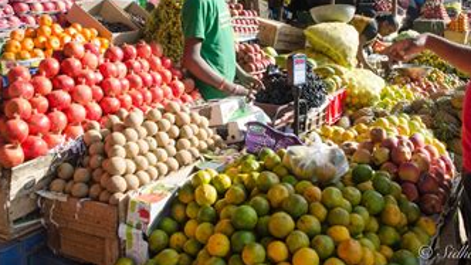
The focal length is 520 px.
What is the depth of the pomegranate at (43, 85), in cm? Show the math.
Edges: (32, 83), (52, 83)
True span ≈ 10.7 cm
Apparent span = 52 - 32 = 20 px
Depth = focal length × true span / apparent span = 520 × 10.7 / 20 = 278.2 cm
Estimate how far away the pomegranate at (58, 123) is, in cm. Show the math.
Edges: (57, 110), (57, 133)
True span ≈ 12.2 cm
Apparent span = 133 - 110 = 23 px
Depth = focal length × true span / apparent span = 520 × 12.2 / 23 = 275.8 cm
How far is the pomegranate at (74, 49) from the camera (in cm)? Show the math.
Edges: (63, 50), (84, 50)
True span ≈ 12.7 cm
Apparent span = 84 - 63 = 21 px
Depth = focal length × true span / apparent span = 520 × 12.7 / 21 = 314.5 cm
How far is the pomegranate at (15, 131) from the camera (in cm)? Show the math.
Edges: (17, 117), (17, 142)
True span ≈ 11.9 cm
Apparent span = 142 - 117 = 25 px
Depth = focal length × true span / apparent span = 520 × 11.9 / 25 = 247.5 cm
